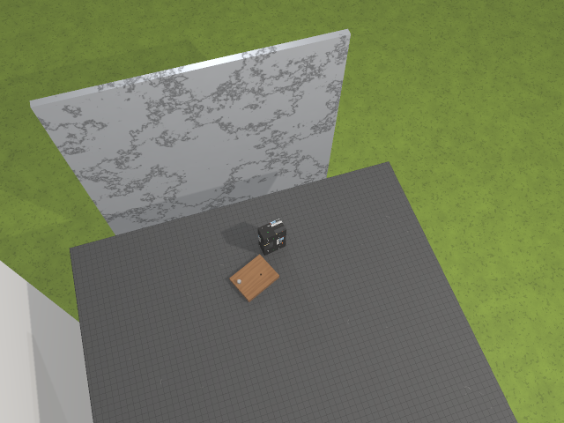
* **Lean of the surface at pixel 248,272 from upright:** 90 degrees
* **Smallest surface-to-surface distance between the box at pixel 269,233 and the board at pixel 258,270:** 0.008 m
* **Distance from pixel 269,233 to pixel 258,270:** 0.093 m
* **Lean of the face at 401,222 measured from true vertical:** 90 degrees
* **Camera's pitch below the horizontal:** 62 degrees
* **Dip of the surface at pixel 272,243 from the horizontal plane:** 90 degrees
